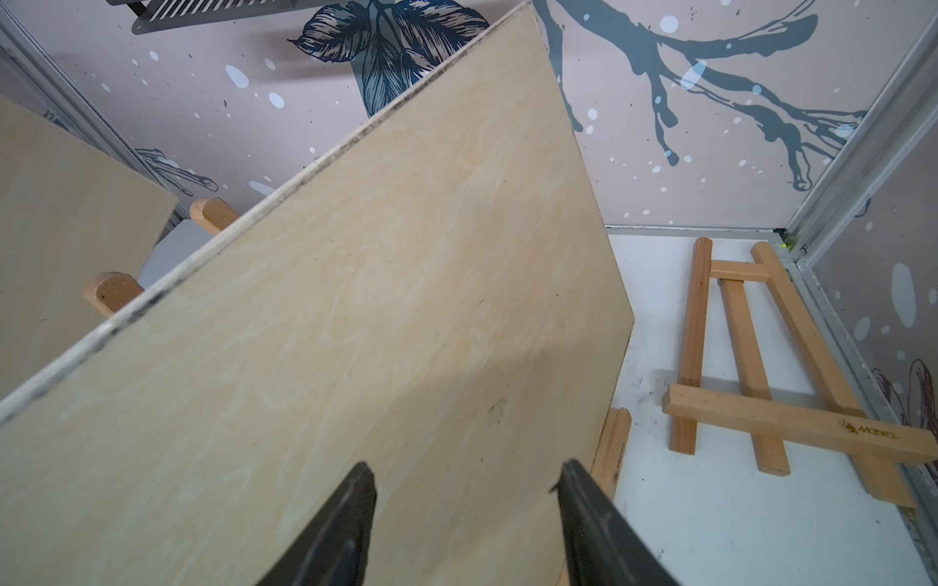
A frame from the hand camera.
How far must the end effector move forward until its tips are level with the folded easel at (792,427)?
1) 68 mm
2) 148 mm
2) 148 mm
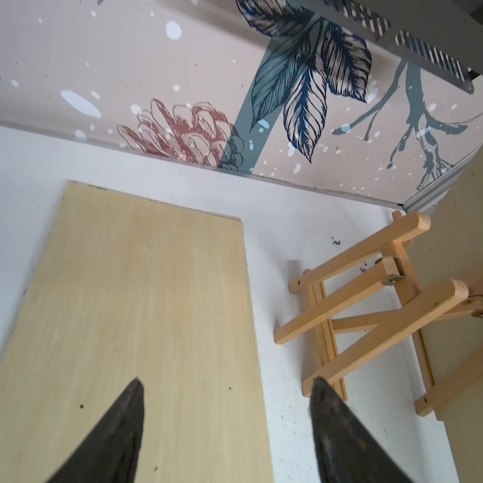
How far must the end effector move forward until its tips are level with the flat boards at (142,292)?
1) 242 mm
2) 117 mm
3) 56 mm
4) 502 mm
1) 242 mm
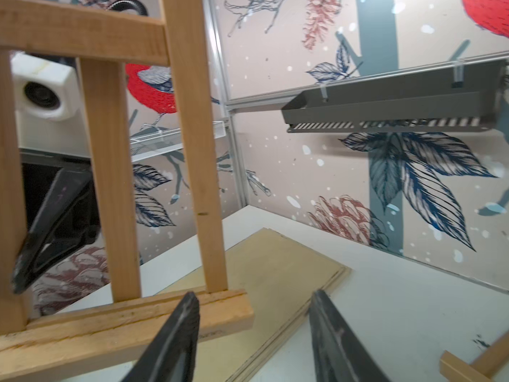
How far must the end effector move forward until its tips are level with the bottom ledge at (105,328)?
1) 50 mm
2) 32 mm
2) 32 mm
